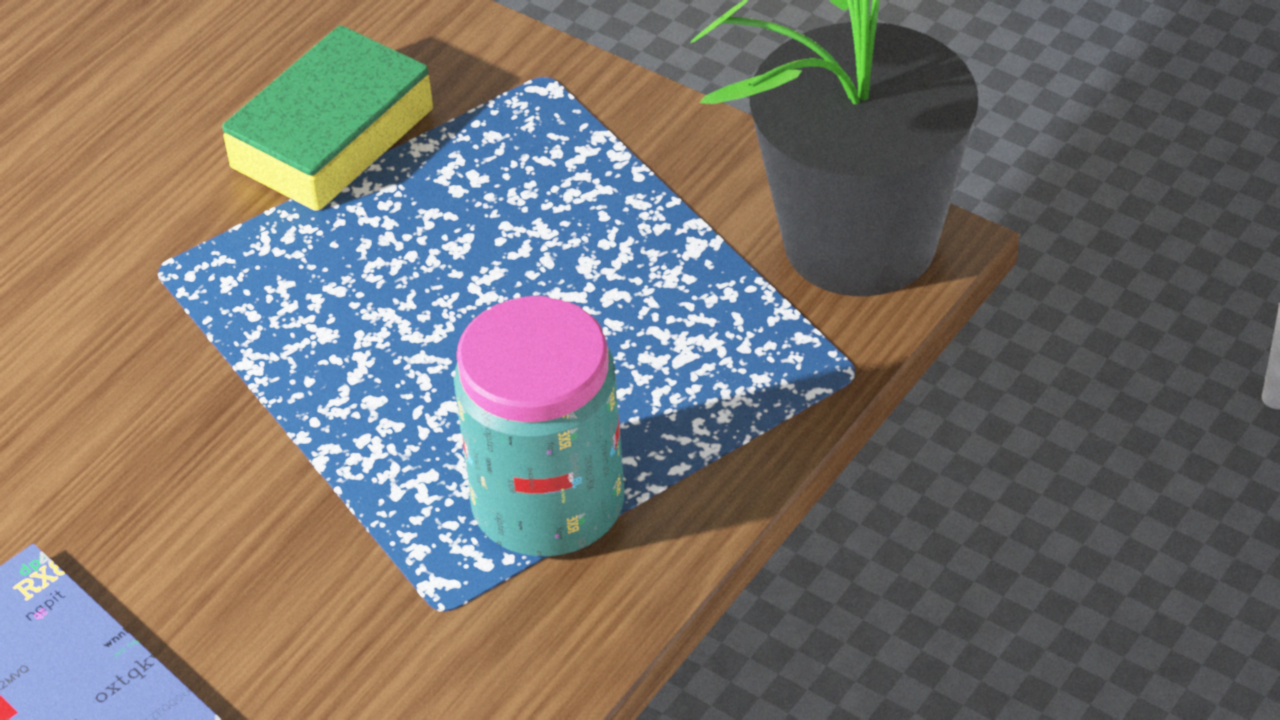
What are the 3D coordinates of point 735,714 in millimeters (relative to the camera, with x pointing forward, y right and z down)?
(2464, 86, 319)

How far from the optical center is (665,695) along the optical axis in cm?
248.1

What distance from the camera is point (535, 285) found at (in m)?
1.575

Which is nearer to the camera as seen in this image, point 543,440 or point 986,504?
point 543,440

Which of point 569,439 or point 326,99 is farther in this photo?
point 326,99

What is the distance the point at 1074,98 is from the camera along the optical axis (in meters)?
2.989

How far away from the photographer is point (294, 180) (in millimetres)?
1614

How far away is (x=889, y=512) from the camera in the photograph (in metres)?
2.612

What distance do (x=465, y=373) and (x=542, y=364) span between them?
0.127ft

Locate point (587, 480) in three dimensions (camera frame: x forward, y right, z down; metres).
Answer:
(1.401, -0.027, 0.062)

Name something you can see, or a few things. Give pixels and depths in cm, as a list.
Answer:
- sponge (328, 117): 162.7 cm

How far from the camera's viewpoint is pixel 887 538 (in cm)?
259.1

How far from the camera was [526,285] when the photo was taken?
157.5cm

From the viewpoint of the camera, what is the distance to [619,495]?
1442 mm

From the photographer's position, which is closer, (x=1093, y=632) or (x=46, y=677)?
(x=46, y=677)

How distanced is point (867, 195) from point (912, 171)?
0.093ft

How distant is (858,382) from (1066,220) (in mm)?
1396

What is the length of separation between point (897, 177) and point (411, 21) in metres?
0.409
